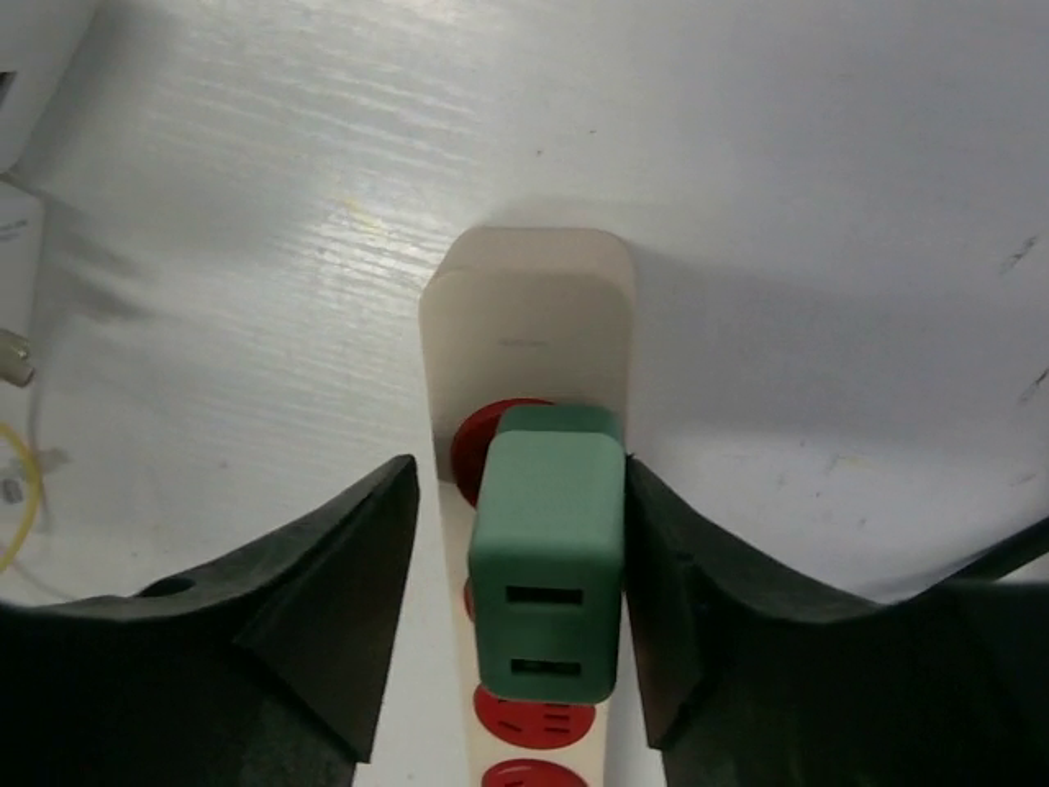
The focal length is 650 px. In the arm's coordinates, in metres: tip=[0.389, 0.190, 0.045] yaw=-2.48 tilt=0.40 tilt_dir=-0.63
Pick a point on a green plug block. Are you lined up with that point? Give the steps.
Green plug block: pixel (548, 533)
Spot straight below the gripper: (515, 470)
Error right in the image: about 0.012 m
Error up in the image: about 0.014 m (measured in the arm's xy plane; from this camera angle, the point appears below the landing spot)
Image right, in the arm's axes = (cos(yaw), sin(yaw)) = (cos(-2.48), sin(-2.48)) = (-0.789, -0.614)
Image up, in the arm's axes = (-sin(yaw), cos(yaw)) = (0.614, -0.789)
Move = error right * image right + error up * image up = 0.012 * (-0.789, -0.614) + 0.014 * (0.614, -0.789) = (-0.001, -0.018) m
New position = tip + move = (0.389, 0.190) + (-0.001, -0.018) = (0.388, 0.172) m
Distance to move = sqrt((-0.001)^2 + (-0.018)^2) = 0.018 m
Lined up (within 0.02 m)? 0.018 < 0.02, so yes
